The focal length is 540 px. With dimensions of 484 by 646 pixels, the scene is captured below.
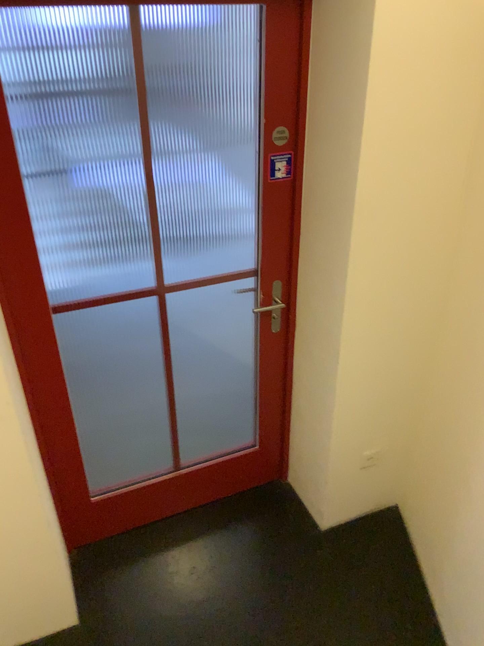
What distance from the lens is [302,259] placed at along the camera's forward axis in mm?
1891

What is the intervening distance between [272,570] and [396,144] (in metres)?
1.67

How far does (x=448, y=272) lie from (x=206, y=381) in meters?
1.79

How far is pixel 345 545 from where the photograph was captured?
226 cm

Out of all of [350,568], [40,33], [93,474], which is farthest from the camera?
[93,474]

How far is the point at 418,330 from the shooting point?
196 centimetres

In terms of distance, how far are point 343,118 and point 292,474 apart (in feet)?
5.02

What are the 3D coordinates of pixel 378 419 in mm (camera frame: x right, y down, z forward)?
(546, 409, 2129)

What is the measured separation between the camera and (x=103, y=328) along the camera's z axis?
378cm

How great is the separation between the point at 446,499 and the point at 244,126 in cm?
191

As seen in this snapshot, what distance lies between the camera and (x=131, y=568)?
85.7 inches

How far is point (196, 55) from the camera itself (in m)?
2.62

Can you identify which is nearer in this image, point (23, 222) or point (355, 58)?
point (355, 58)

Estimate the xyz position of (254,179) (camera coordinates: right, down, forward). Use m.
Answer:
(0.06, -0.58, 2.25)

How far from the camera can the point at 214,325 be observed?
3.43m

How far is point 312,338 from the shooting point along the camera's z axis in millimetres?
1986

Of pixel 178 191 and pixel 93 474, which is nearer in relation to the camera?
pixel 93 474

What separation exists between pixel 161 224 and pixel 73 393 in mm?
1149

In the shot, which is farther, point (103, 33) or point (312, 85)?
point (312, 85)

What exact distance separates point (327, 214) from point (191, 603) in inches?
60.4

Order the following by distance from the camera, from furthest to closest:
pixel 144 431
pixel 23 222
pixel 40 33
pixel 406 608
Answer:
pixel 144 431 → pixel 406 608 → pixel 23 222 → pixel 40 33

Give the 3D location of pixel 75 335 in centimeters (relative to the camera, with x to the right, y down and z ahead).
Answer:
(-114, 14, 371)

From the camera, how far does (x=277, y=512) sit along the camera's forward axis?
2.41m
